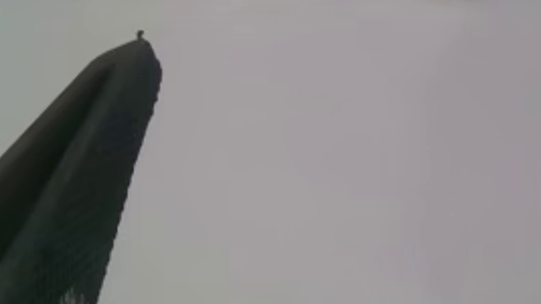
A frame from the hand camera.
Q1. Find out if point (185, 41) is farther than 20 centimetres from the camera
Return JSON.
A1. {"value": true}

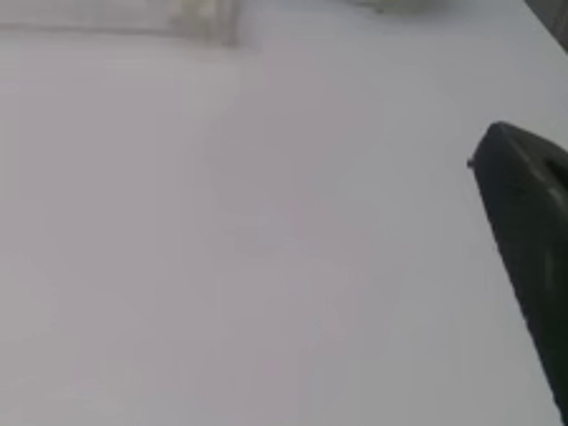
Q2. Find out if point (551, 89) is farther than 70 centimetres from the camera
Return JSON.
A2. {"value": false}

